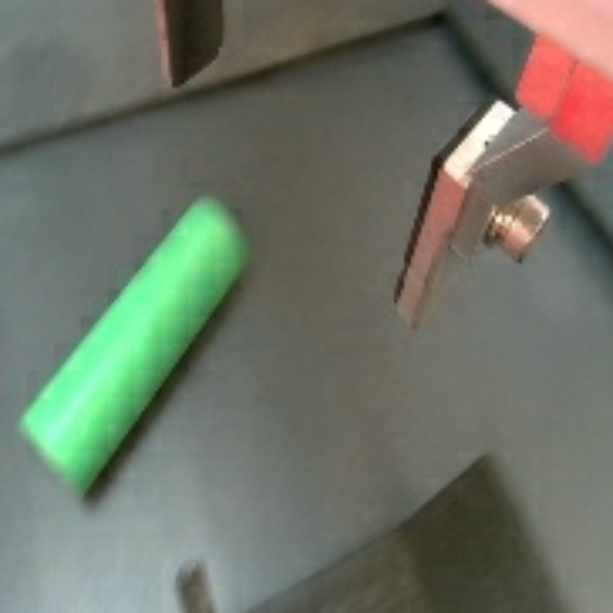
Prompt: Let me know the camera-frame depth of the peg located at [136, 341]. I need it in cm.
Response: 20.2

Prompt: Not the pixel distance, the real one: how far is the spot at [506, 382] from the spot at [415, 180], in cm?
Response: 9.3

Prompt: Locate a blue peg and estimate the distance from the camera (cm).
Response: blue peg not found

